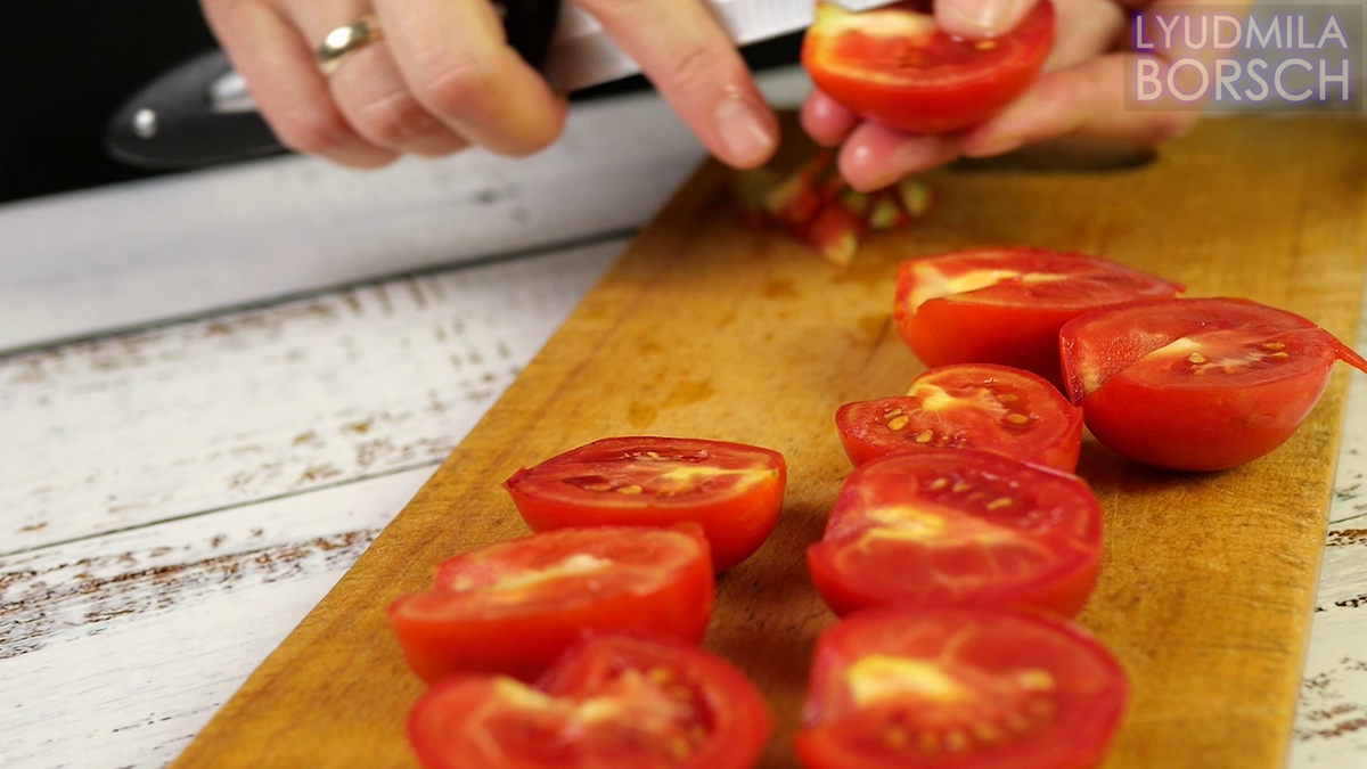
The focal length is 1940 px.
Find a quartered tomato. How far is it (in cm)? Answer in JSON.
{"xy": [554, 598], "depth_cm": 32.5}
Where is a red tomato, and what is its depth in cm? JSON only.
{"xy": [597, 713], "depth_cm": 30.0}
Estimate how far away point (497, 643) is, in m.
0.322
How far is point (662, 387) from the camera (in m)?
0.457
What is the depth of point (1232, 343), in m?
0.390
